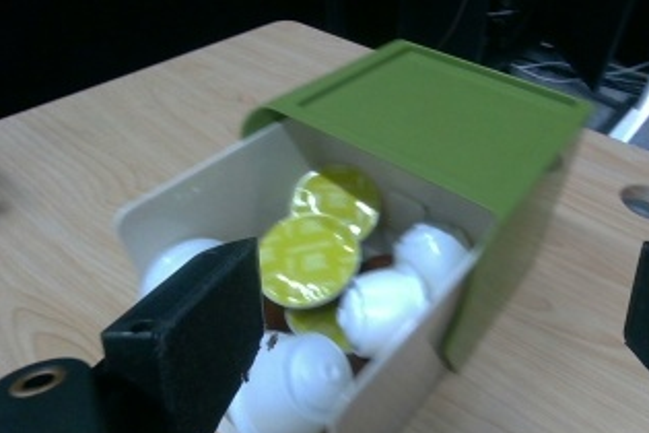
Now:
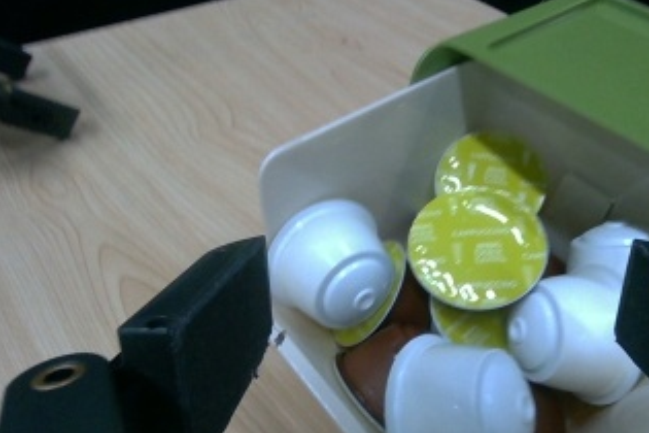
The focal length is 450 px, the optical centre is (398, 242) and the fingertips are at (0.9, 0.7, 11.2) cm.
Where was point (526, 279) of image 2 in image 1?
[342, 278]
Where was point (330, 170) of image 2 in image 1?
[189, 215]
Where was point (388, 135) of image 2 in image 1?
[235, 181]
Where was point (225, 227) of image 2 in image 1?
[129, 276]
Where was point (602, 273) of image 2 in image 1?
[404, 264]
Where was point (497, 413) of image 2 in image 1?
[303, 379]
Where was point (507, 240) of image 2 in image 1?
[327, 250]
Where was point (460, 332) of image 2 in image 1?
[310, 330]
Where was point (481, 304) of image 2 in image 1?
[308, 302]
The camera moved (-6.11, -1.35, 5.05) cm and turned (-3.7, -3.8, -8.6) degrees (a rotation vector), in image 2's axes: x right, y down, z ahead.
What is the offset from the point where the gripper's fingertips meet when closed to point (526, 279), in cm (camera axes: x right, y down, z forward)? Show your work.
Match in image 1: (342, 278)
Lens distortion: small
Without the rotation = (342, 278) rotated by (3.7, 3.8, 8.6) degrees = (370, 242)
Disparity in x = 370 - 526 = -156 px
Pixels from centre = 370 - 398 = -28 px
Depth = (focal length · move right - pixels from centre · move ahead) / disparity = (450 · (-6.11) - (-28) · 5.05) / (-156) = (-2749.5 - (-141.4)) / (-156) = -2608.1 / (-156) = 16.7 cm
Right of the camera = (x - centre x) · depth / focal length = (526 - 398) · 16.7 / 450 = 4.8 cm
Down from the camera = (y - centre y) · depth / focal length = (279 - 242) · 16.7 / 450 = 1.4 cm
From the fingertips = (right, down, depth) - fingertips = (4.8, 1.4, 16.7) - (0.9, 0.7, 11.2) = (3.9, 0.7, 5.5) cm
Is that point where the fingertips would close? no
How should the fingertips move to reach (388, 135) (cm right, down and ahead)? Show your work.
Match in image 1: (235, 181)
Lens distortion: small
Without the rotation = (235, 181) rotated by (3.7, 3.8, 8.6) degrees = (279, 131)
Disparity in x = 279 - 388 = -109 px
Pixels from centre = 279 - 398 = -119 px
Depth = (focal length · move right - pixels from centre · move ahead) / disparity = (450 · (-6.11) - (-119) · 5.05) / (-109) = (-2749.5 - (-600.95)) / (-109) = -2148.55 / (-109) = 19.7 cm
Right of the camera = (x - centre x) · depth / focal length = (388 - 398) · 19.7 / 450 = -0.4 cm
Down from the camera = (y - centre y) · depth / focal length = (135 - 242) · 19.7 / 450 = -4.7 cm
From the fingertips = (right, down, depth) - fingertips = (-0.4, -4.7, 19.7) - (0.9, 0.7, 11.2) = (-1.3, -5.4, 8.5) cm
Is that point where the fingertips would close? no
